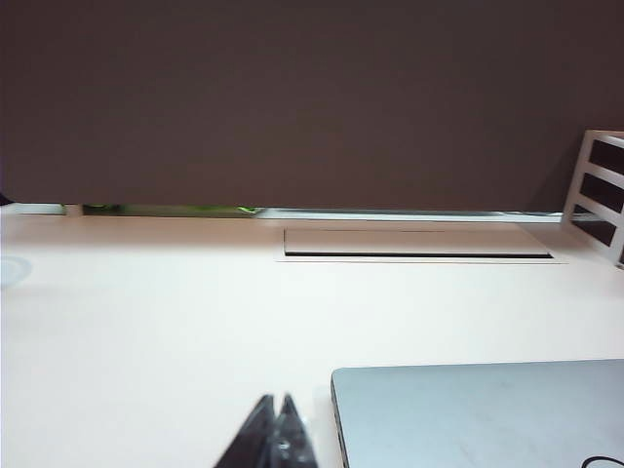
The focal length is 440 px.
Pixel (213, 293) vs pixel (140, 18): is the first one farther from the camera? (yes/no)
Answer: No
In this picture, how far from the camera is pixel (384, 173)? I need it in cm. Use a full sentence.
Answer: The range from the camera to pixel (384, 173) is 68.4 cm.
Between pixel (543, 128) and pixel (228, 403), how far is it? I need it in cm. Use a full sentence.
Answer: distance from pixel (228, 403) to pixel (543, 128) is roughly 59.4 cm
